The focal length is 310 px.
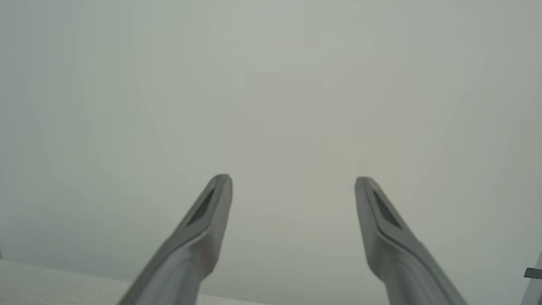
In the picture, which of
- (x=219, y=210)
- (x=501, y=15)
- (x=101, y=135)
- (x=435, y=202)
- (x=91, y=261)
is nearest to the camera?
(x=219, y=210)

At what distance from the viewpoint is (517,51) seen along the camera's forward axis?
0.44 m

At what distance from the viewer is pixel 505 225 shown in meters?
0.51

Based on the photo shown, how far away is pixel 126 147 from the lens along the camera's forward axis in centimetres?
61.5

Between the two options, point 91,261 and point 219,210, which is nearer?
point 219,210

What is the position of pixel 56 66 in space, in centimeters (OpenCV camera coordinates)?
(-41.4, -16.6, 60.4)

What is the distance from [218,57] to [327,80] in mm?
190

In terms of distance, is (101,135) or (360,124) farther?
(101,135)

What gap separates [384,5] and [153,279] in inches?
20.18

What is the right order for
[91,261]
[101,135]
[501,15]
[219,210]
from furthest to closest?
[91,261]
[101,135]
[501,15]
[219,210]

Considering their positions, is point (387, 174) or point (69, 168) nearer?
point (387, 174)

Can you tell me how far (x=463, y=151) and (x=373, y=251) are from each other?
501 mm

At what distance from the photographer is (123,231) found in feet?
2.18

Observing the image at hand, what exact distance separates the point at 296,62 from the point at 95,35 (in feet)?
1.23

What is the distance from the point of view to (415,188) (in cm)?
52.3

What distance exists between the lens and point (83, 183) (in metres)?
0.66

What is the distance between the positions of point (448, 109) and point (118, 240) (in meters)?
0.69

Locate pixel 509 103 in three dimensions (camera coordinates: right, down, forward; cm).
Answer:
(37.1, -7.7, 46.3)

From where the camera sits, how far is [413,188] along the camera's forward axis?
0.52 m

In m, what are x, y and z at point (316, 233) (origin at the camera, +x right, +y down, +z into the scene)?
(0.085, 0.151, 0.578)

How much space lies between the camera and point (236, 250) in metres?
0.62

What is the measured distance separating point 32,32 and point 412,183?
29.87 inches

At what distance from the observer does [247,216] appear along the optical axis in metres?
0.60
